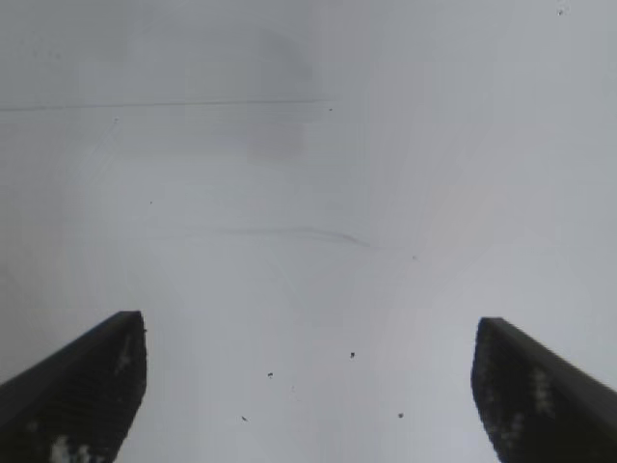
Q1. what depth is the point at 107,220 at
(a) 11.3 inches
(b) 3.4 inches
(c) 6.2 inches
(d) 1.9 inches
A1. (a) 11.3 inches

Q2. What's the distance to the point at 506,189 from the camera position?
(a) 11.1 inches
(b) 7.6 inches
(c) 16.3 inches
A2. (a) 11.1 inches

Q3. How far off is the point at 321,431 from whoever took this picture?
(a) 19.8 inches
(b) 59.2 inches
(c) 11.5 inches
(d) 34.3 inches
A3. (c) 11.5 inches

Q4. depth of the point at 385,102
(a) 5.7 inches
(b) 11.0 inches
A4. (b) 11.0 inches

Q5. Work out how far the point at 120,170 is from the camera's viewpoint.
(a) 6.4 inches
(b) 34.6 inches
(c) 19.7 inches
(d) 11.2 inches
A5. (d) 11.2 inches

Q6. Estimate depth: the point at 489,353.
(a) 3.2 inches
(b) 4.4 inches
A6. (b) 4.4 inches

Q7. How far is the point at 120,408 from me, looking through this camera?
(a) 4.2 inches
(b) 11.8 inches
(c) 7.0 inches
(d) 19.7 inches
A7. (a) 4.2 inches

